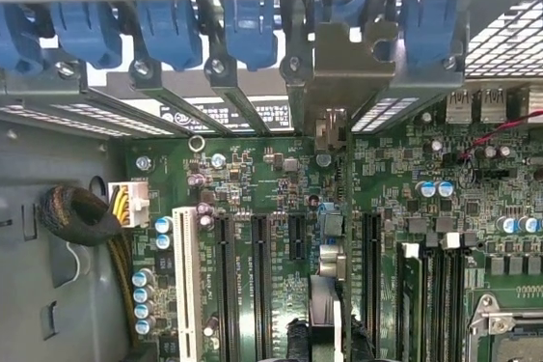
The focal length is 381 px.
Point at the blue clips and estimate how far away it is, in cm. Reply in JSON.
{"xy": [169, 29], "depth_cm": 8.5}
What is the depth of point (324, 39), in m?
0.097
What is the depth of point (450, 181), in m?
0.210
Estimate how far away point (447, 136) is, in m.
0.207
